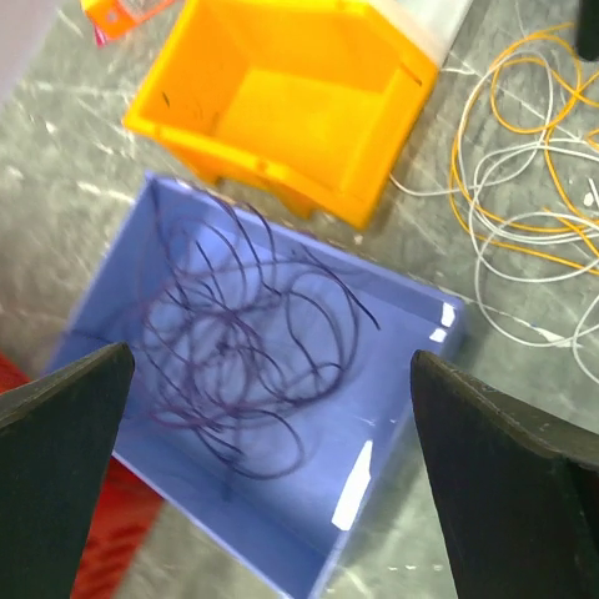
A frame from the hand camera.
would the gripper's fingertips end up short of the yellow bin seen at <293, 99> after going 200 mm forward?

Yes.

To bring the yellow bin seen at <293, 99> over to the blue bin seen at <287, 524>, does the robot need to move it down or up in the image?

Down.

